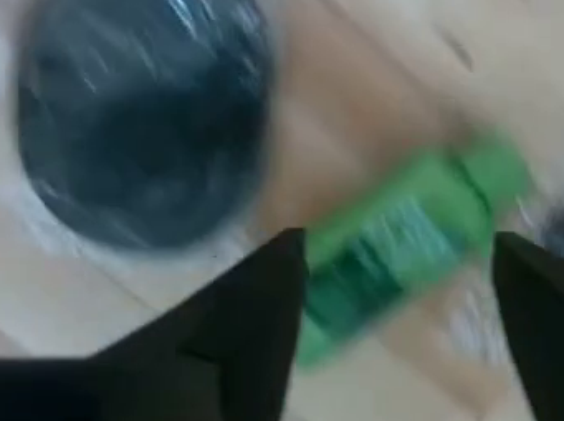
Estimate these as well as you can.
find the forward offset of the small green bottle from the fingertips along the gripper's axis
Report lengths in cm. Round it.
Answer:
4cm
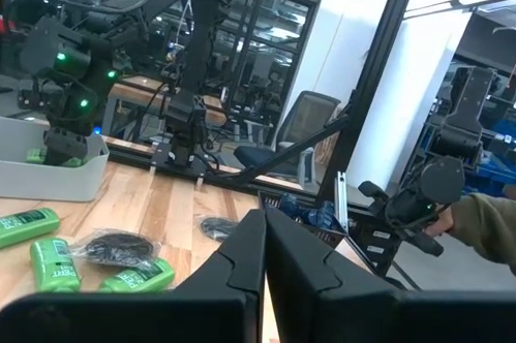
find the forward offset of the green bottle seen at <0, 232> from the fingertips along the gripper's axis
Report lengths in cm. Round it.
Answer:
22cm
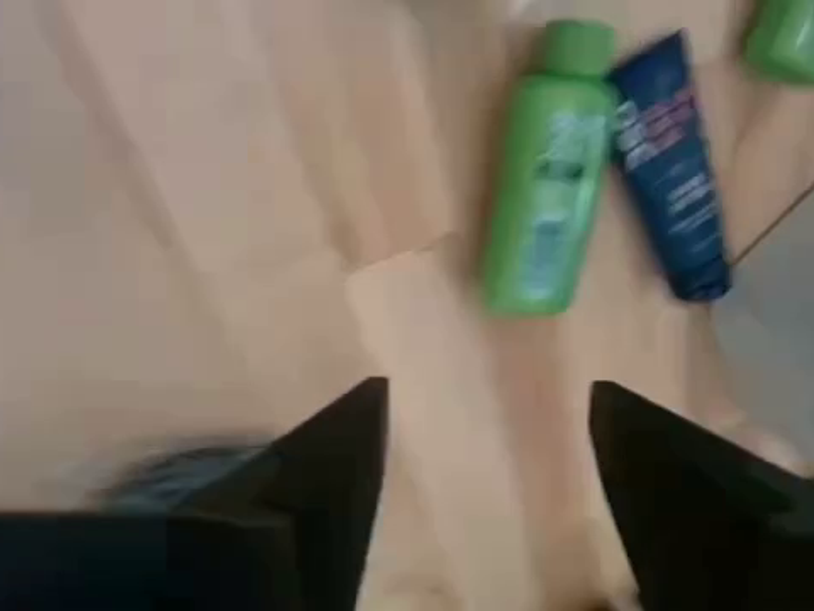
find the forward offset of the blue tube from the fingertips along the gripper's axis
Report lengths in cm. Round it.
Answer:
12cm
